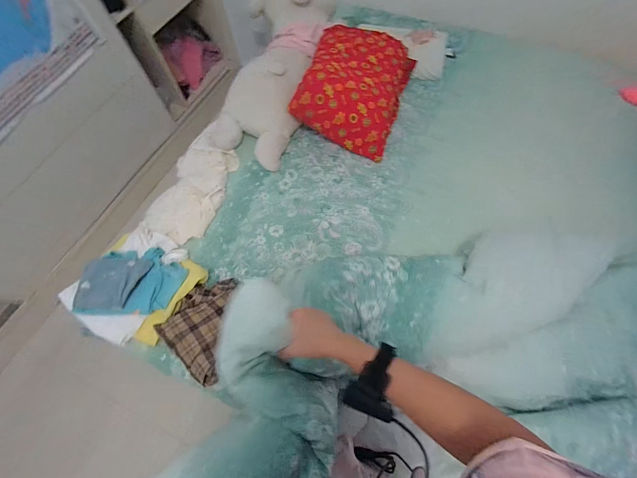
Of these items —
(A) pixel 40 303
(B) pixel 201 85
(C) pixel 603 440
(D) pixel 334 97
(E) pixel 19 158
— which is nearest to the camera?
(C) pixel 603 440

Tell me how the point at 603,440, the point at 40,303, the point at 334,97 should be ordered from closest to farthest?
the point at 603,440, the point at 334,97, the point at 40,303

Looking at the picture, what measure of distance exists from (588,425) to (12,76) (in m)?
2.06

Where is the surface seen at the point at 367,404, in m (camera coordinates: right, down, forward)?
(0.069, 0.231, 0.377)

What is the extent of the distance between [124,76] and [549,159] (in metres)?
1.99

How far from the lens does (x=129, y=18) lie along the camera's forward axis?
1.27 meters

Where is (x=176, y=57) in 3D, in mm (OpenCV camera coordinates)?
(-931, -1188, 1769)

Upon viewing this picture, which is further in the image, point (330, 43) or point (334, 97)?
point (330, 43)

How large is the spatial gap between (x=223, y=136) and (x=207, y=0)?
4.113ft

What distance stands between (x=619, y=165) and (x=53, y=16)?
225.8 centimetres

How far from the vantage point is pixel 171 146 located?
1.70 metres

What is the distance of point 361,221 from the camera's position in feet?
3.19

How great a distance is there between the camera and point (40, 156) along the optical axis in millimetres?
1171

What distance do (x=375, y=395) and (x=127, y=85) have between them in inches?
67.51

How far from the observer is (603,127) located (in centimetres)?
113.0

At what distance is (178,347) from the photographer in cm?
72.4

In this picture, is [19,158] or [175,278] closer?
[175,278]

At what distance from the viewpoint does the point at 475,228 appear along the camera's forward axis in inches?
36.04

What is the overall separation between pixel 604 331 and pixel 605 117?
0.97m

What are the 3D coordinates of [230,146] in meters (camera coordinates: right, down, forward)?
(-0.346, -0.363, 1.060)

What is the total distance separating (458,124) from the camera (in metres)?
1.16

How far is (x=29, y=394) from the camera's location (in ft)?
4.29

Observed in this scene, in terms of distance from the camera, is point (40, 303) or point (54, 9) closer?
point (54, 9)
